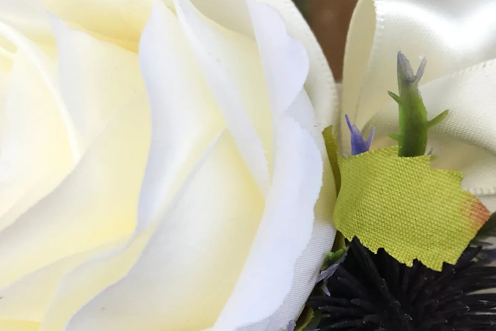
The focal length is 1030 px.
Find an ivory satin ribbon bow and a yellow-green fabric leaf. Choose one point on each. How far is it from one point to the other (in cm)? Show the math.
Ivory satin ribbon bow: pixel (478, 91), depth ≈ 17.5 cm
Yellow-green fabric leaf: pixel (407, 207), depth ≈ 15.9 cm
Gap across the image ≈ 2.5 cm
Depth gap = 17.5 - 15.9 = 1.6 cm
Distance = √(gap across the image² + depth gap²) = √(2.5² + 1.6²) = 3.0 cm
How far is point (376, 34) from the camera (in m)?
0.188
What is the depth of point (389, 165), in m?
0.160
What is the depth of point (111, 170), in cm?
14.4
